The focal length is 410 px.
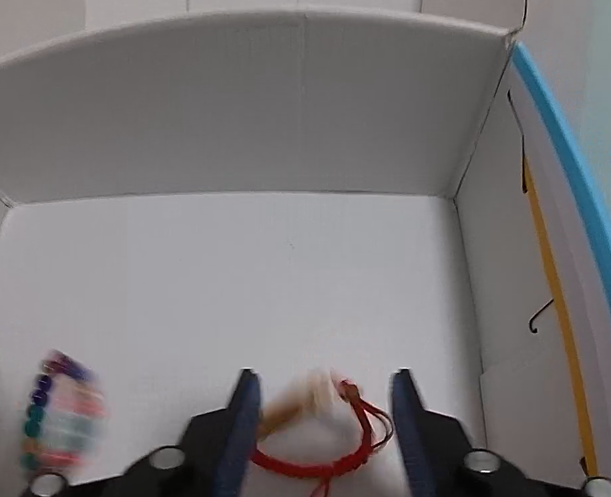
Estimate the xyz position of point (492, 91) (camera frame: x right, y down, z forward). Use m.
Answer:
(0.088, -0.077, 0.174)

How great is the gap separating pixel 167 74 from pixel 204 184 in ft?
0.27

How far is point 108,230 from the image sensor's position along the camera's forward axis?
0.24 m

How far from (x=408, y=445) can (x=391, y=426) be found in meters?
0.09

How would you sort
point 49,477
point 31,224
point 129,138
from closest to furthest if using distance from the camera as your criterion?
point 49,477, point 129,138, point 31,224

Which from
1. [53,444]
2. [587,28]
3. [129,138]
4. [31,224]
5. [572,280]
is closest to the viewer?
[572,280]

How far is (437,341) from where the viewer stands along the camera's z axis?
0.652 ft

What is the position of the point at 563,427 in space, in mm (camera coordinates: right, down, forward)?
(86, 59, 108)

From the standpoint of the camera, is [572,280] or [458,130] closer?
[572,280]

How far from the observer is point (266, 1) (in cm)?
34.3

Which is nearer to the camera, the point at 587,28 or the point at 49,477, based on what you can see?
the point at 49,477

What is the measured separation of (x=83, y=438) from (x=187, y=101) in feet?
0.59

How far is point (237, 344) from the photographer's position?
7.94 inches

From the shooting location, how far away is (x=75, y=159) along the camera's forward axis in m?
0.22

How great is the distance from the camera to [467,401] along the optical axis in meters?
0.18

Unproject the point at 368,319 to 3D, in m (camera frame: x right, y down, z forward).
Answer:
(0.032, 0.036, 0.206)

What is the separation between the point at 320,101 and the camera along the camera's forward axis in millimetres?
193

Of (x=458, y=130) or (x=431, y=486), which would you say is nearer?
(x=431, y=486)

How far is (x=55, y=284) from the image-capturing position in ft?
0.73

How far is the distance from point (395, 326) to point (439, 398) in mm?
43

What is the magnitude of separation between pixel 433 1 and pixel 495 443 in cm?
33.1

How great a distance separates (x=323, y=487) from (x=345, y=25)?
0.671 feet

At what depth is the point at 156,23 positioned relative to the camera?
0.16 metres
